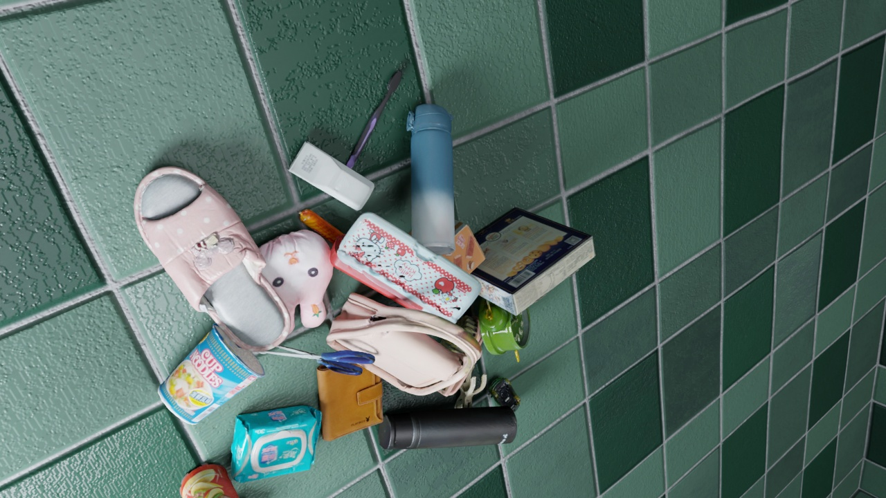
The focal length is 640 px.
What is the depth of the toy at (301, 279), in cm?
90.0
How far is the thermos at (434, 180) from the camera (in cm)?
93.0
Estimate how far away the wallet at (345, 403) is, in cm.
102.8
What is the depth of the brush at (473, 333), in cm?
111.2
